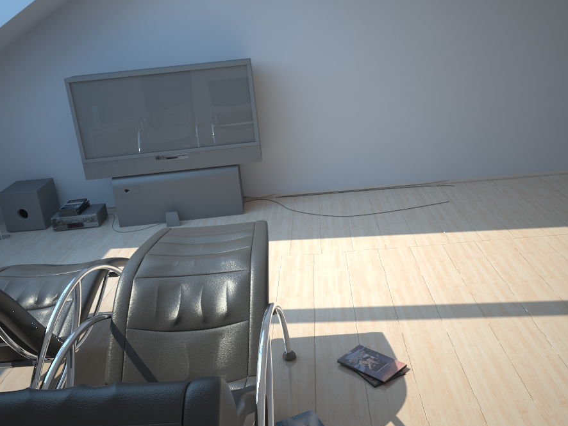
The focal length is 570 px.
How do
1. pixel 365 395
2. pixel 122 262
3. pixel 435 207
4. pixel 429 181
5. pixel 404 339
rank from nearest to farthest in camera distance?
pixel 365 395 → pixel 404 339 → pixel 122 262 → pixel 435 207 → pixel 429 181

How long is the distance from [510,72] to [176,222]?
353 cm

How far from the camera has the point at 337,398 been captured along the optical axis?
2.75 m

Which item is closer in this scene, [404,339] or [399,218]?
[404,339]

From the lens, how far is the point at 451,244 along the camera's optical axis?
4.37 meters

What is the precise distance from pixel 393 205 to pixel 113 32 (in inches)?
125

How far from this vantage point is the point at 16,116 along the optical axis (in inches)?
230

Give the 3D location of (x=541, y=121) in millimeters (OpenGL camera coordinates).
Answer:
(2563, 913, -5627)

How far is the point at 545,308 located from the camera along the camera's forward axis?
10.9 feet

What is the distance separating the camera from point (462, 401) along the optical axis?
2626mm

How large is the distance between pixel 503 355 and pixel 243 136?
10.6ft

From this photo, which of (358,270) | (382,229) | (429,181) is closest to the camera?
(358,270)

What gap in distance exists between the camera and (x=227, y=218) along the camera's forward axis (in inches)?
216

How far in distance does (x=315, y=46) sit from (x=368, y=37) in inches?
20.5

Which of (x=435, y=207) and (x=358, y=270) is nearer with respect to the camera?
(x=358, y=270)

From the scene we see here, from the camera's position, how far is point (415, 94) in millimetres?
5597

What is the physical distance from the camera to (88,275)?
3113 mm

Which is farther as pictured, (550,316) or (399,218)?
(399,218)

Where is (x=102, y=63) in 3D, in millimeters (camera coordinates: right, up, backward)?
(-1785, 1479, -5636)

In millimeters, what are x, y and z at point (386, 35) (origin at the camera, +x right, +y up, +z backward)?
(985, 1700, -5433)

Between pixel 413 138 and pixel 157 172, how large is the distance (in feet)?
8.42

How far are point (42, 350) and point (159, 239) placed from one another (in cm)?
87

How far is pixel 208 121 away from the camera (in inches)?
210
